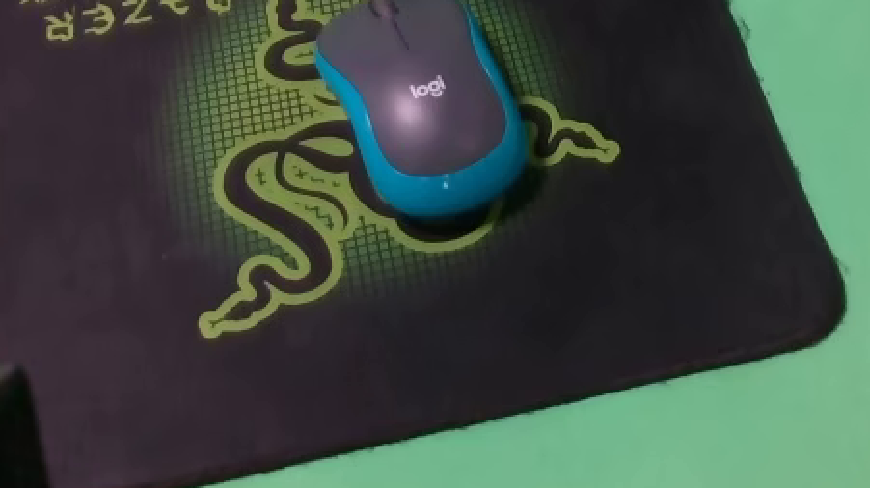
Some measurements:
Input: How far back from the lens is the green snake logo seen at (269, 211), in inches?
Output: about 15.2 inches
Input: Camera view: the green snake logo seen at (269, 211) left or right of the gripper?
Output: left
